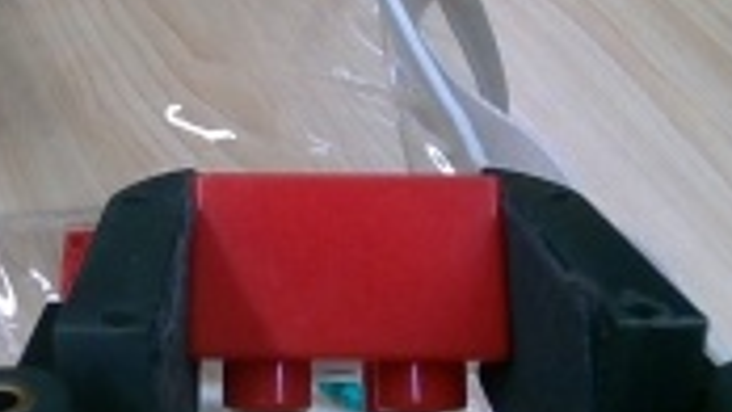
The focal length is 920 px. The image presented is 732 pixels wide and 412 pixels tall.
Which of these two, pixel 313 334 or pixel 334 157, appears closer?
pixel 313 334

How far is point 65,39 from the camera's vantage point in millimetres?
447

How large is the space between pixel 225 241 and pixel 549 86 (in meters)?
0.362

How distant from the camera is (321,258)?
0.095 m

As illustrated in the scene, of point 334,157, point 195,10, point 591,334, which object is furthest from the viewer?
point 195,10

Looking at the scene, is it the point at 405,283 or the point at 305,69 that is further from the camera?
the point at 305,69

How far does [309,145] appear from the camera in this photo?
42.1cm

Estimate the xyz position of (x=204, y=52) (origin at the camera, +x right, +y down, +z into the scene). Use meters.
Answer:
(-0.081, -0.076, 0.444)

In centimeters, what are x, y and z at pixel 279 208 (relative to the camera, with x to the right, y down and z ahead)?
(-0.9, 0.0, 9.6)

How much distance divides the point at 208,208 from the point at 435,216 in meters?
0.024

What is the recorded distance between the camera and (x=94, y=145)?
16.50 inches

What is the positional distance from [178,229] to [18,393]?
0.025 m

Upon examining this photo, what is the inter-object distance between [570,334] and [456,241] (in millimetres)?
19

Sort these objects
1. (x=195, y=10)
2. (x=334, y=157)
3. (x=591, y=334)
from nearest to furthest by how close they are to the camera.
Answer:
(x=591, y=334)
(x=334, y=157)
(x=195, y=10)

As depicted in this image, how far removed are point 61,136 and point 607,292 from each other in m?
0.382

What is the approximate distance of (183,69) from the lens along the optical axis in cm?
44.0

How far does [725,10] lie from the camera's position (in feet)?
1.507

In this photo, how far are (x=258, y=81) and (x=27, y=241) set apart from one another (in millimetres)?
132

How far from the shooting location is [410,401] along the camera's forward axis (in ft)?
0.315

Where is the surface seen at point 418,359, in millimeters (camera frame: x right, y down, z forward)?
(5, 16, 95)

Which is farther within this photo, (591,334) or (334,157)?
(334,157)

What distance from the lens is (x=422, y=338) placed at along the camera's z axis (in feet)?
0.311

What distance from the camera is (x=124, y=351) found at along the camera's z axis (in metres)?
0.071
